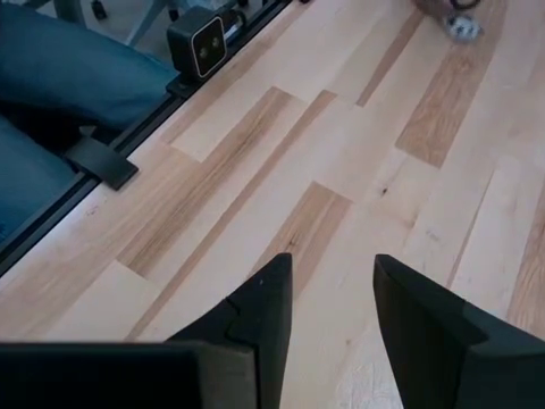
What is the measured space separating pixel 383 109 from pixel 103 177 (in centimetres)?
25.6

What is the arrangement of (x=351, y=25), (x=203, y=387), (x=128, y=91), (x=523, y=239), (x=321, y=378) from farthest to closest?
1. (x=128, y=91)
2. (x=351, y=25)
3. (x=523, y=239)
4. (x=321, y=378)
5. (x=203, y=387)

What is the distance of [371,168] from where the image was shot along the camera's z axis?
31.9cm

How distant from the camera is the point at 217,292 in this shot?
0.264m

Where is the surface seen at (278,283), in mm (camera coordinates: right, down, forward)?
(2, 18, 84)

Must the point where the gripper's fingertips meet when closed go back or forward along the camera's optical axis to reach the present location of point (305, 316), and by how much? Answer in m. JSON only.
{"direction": "forward", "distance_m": 0.149}

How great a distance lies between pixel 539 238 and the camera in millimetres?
291

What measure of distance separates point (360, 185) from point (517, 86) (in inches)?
8.97

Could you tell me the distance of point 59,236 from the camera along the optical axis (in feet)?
0.920

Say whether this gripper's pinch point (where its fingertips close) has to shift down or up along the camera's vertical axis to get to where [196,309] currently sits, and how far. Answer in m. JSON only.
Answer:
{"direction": "down", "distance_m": 0.053}

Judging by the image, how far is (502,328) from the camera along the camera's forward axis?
0.061 m

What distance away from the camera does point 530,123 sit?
1.157 ft

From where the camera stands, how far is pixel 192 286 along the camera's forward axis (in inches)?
10.43

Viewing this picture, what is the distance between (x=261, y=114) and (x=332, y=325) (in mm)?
198

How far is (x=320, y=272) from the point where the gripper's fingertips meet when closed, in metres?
0.169

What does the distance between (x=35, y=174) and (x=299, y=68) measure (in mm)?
322

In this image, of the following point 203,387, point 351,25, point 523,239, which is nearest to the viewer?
point 203,387

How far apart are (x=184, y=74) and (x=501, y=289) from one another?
12.88 inches

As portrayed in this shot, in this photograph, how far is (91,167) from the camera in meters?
0.303

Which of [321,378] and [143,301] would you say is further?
[143,301]

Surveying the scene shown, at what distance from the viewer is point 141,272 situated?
27.0 centimetres

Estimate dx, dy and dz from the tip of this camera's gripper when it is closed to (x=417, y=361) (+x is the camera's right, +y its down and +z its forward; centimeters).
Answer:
(1.2, 1.3, -3.4)

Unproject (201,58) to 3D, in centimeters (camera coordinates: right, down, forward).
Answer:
(-6.3, -13.1, 33.8)

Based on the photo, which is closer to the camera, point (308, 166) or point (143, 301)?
point (143, 301)

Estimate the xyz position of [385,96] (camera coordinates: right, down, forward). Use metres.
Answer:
(0.113, -0.109, 0.363)

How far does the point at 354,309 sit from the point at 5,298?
0.779ft

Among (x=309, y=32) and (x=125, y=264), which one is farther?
(x=309, y=32)
